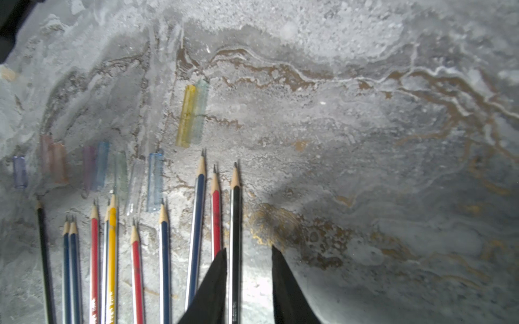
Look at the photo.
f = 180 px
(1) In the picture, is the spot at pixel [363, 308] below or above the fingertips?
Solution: below
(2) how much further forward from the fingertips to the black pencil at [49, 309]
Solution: about 5.1 centimeters
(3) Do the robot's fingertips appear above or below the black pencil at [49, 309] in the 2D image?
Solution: above
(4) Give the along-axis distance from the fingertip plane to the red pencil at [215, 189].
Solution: about 5.0 centimeters
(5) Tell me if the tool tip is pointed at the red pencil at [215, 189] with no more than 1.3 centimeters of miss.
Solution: no
